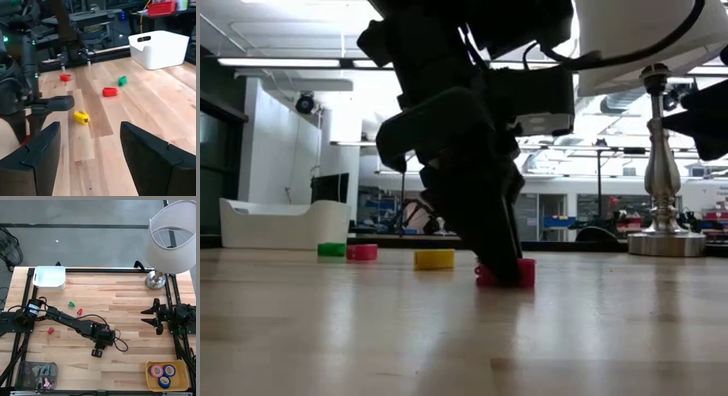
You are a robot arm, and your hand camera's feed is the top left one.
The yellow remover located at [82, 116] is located 11 inches from the end effector's fingertips.
